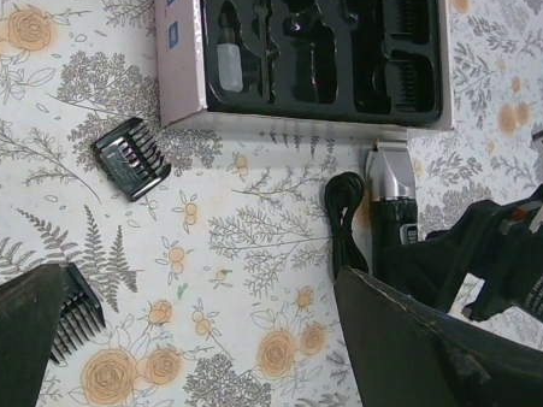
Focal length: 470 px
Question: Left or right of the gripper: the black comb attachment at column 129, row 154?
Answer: Left.

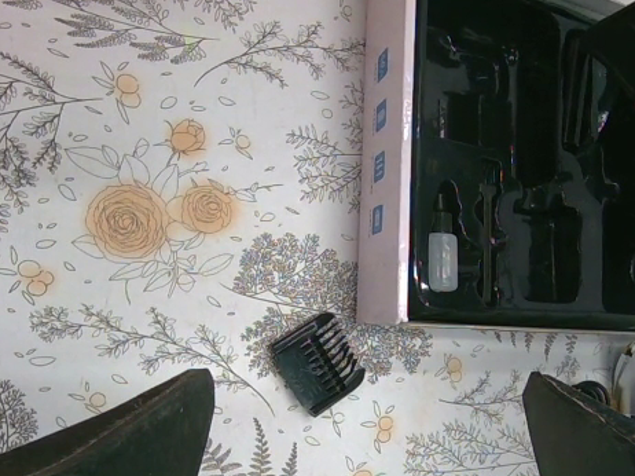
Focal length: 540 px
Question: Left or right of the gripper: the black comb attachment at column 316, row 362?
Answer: Left.

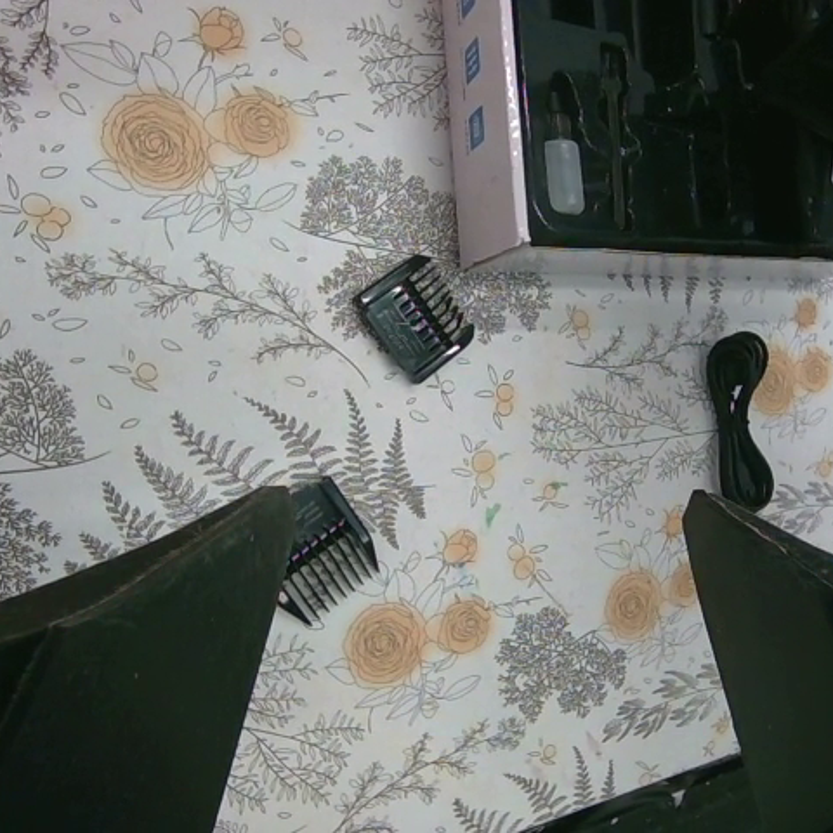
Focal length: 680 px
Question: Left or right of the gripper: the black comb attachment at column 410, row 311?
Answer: Left.

